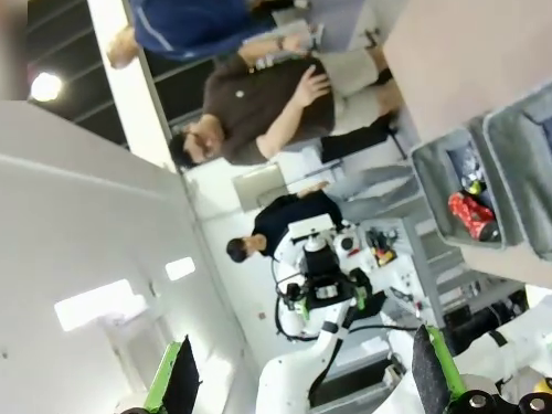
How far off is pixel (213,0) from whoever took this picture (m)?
1.88 metres

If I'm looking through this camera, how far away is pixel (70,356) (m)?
1.89 metres

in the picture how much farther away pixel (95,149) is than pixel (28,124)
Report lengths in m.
0.99 metres

